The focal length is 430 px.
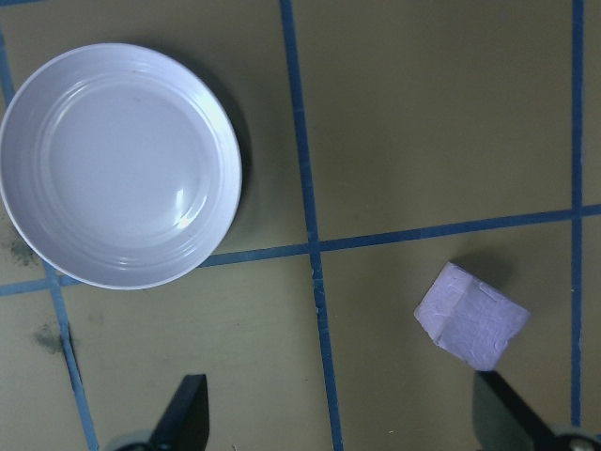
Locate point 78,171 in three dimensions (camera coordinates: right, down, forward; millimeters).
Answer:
(-195, -44, 371)

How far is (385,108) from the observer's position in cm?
37.1

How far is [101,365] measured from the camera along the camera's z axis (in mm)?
410

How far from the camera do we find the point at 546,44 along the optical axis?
36.3cm

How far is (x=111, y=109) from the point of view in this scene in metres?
0.362

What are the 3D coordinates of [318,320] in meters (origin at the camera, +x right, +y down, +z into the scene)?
(0.012, 0.091, 0.406)

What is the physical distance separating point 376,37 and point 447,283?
0.217 m

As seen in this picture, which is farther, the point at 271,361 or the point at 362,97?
the point at 271,361

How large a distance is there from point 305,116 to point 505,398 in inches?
11.42

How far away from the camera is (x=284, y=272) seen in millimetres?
396

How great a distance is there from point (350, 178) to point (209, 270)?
0.496ft

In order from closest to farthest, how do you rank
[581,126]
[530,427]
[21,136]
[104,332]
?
[530,427] → [21,136] → [581,126] → [104,332]

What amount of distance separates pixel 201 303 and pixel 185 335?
0.035 m

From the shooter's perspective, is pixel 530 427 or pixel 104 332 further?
pixel 104 332

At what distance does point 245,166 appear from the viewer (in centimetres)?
37.7

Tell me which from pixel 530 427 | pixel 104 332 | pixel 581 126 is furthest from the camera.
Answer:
pixel 104 332

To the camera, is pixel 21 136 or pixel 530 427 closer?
pixel 530 427

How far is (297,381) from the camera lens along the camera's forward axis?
0.417 metres

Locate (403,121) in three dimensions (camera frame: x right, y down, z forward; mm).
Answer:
(84, -87, 373)

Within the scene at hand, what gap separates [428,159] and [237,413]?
0.301 metres

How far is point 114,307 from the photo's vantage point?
1.311 feet

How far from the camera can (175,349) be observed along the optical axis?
408mm

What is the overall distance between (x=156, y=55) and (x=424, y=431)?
0.420m
